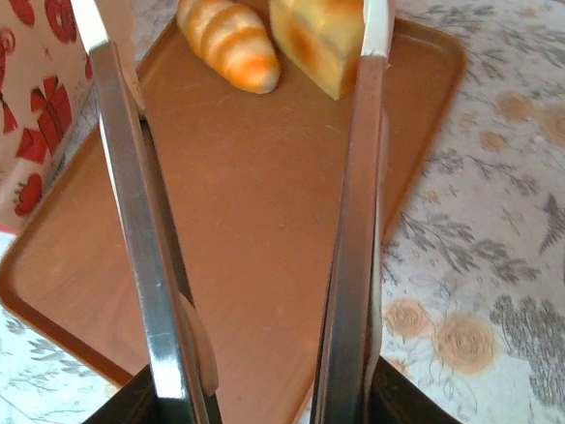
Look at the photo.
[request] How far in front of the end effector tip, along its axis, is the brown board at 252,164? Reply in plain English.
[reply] In the pointing direction, the distance still to close between the jaws and the brown board at 252,164 is 239 mm.
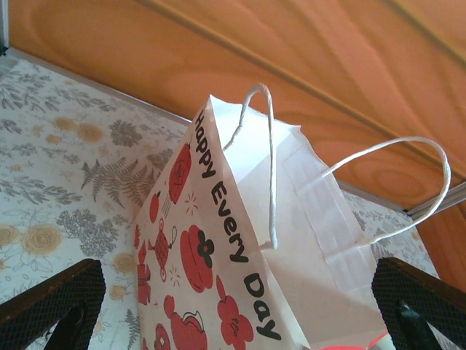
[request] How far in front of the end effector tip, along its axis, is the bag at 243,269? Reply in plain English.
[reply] In the pointing direction, the distance still to close between the jaws and the bag at 243,269 is 74 mm.
